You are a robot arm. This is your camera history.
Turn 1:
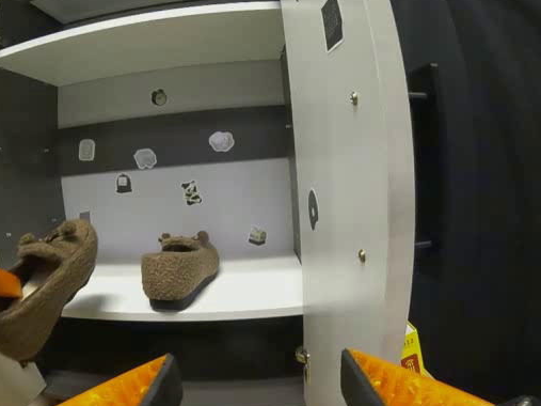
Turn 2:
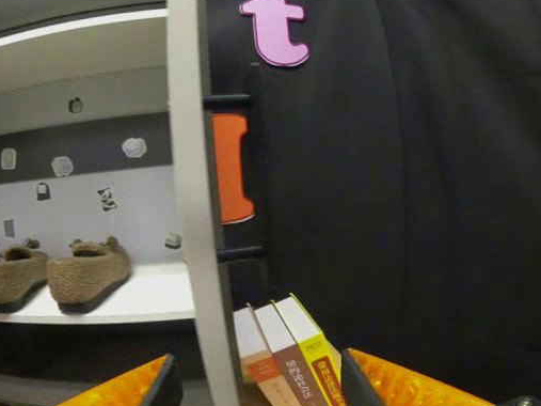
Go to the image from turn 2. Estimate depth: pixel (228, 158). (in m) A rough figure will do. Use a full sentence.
Pixel (228, 158) is at a depth of 0.86 metres.
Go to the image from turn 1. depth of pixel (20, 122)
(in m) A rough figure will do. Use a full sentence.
The scene depth at pixel (20, 122) is 0.50 metres.
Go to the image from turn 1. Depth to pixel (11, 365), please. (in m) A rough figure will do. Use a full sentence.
Pixel (11, 365) appears at a camera distance of 0.35 metres.
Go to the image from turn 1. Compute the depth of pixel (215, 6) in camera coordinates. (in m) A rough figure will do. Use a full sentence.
The picture puts pixel (215, 6) at a depth of 0.41 metres.
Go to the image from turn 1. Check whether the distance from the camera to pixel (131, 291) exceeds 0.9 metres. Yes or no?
No
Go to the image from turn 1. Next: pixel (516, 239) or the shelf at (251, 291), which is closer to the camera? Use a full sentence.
In the comparison between pixel (516, 239) and the shelf at (251, 291), the closer to the camera is the shelf at (251, 291).
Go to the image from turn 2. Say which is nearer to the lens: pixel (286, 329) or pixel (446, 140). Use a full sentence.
Of pixel (286, 329) and pixel (446, 140), nearest the camera position is pixel (286, 329).
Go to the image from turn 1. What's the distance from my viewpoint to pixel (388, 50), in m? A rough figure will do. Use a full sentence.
The estimated depth of pixel (388, 50) from the camera is 0.15 metres.
